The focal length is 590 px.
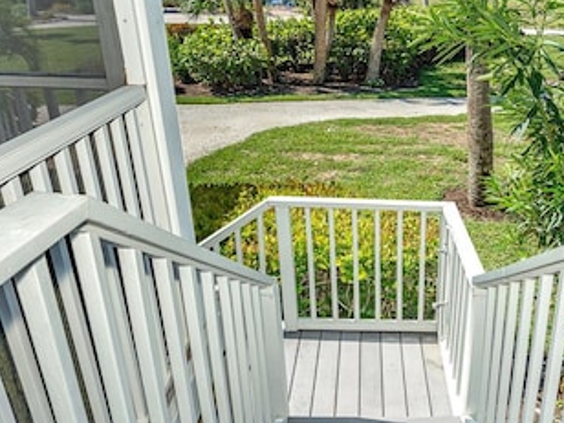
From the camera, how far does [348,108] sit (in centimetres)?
1159

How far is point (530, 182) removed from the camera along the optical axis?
6.18 ft

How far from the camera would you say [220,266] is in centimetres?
171

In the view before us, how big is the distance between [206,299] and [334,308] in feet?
7.64

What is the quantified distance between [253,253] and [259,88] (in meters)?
9.68

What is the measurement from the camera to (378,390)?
3355mm

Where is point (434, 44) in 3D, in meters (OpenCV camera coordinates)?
(0.51, -0.55, 1.91)

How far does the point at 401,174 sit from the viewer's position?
7.54 meters

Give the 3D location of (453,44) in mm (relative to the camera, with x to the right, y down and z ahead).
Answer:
(532, -518, 1774)

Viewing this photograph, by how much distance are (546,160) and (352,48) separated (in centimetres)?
1283

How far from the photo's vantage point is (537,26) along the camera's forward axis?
1634 mm

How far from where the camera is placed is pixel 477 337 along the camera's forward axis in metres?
2.45

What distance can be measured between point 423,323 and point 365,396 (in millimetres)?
741

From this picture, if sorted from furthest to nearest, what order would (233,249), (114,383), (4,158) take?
(233,249), (4,158), (114,383)

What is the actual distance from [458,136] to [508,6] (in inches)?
313

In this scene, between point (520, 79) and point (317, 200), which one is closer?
point (520, 79)

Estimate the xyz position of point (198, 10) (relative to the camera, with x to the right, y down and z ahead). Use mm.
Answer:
(-2060, -5298, 16398)

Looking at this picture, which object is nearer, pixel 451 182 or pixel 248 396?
pixel 248 396

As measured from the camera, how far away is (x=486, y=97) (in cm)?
574

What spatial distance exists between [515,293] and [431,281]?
249 centimetres

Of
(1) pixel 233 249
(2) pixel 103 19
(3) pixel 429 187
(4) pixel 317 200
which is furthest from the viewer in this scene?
(3) pixel 429 187

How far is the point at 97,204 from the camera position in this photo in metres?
0.93

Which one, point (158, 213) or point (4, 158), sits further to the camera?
point (158, 213)
